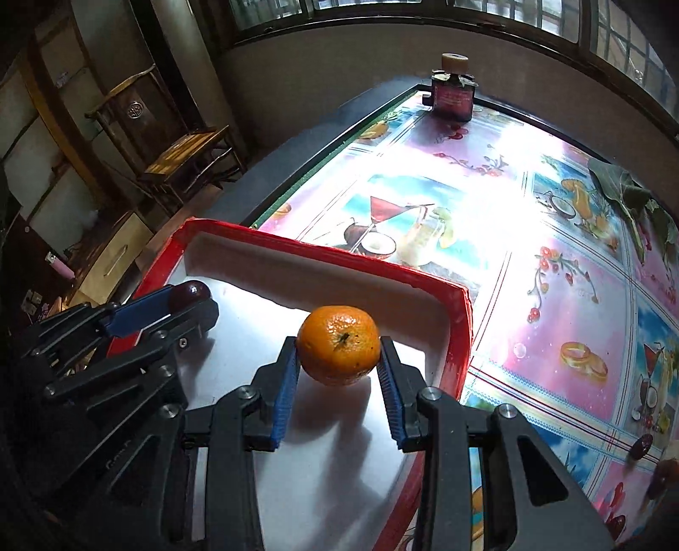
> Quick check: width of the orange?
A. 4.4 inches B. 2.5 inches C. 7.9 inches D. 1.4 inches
D.
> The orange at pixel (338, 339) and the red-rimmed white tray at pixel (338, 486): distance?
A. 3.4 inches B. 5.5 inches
A.
